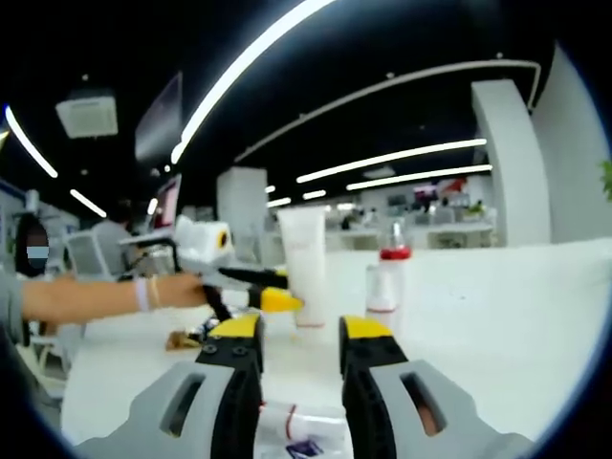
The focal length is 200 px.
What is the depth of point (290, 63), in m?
1.94
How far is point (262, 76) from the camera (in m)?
2.16
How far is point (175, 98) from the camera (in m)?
0.59
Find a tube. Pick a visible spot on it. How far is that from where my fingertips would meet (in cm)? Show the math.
Where the fingertips would meet: pixel (319, 312), depth ≈ 12.8 cm
Tube: pixel (302, 225), depth ≈ 25.6 cm
Ahead = object depth − fingertip depth = 25.6 − 12.8 = 12.8 cm
Right of the fingertips ≈ -1.2 cm
Down from the fingertips ≈ -6.0 cm
Total distance = √(ahead² + right² + down²) = √(12.8² + (-1.2)² + (-6.0)²) = 14.2 cm
